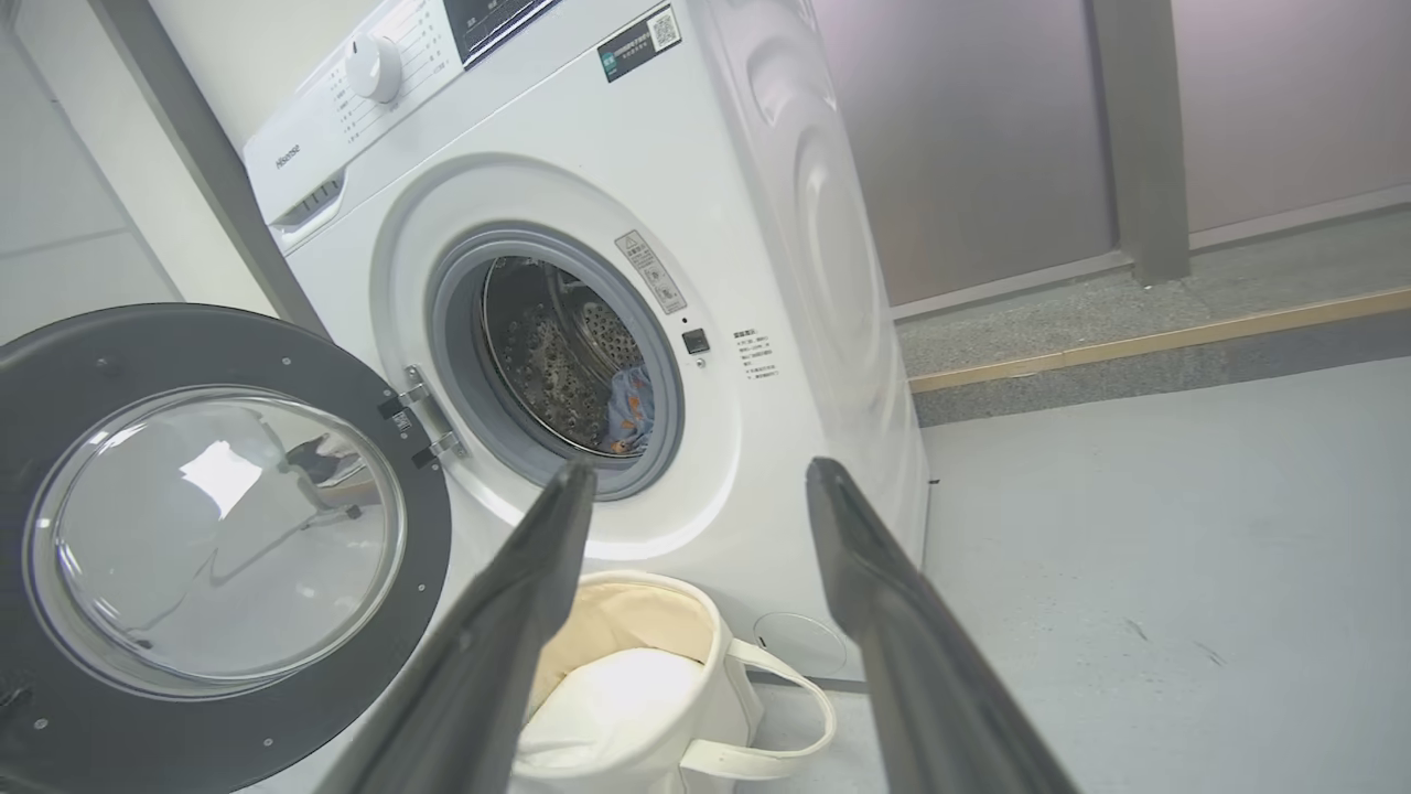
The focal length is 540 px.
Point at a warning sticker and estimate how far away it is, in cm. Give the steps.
Location: (634, 246)
Edge pixels: (626, 235), (678, 309)
Apparent size = √((678 − 626)² + (309 − 235)²) = 90 px
Actual size ≈ 7.9 cm
Distance = focal length × actual size / apparent size = 540 × 7.9 / 90 = 47.4 cm
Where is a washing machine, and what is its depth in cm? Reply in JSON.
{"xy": [556, 178], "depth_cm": 47.5}
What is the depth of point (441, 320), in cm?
61.8
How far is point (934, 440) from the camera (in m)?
1.030
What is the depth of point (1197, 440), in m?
0.799
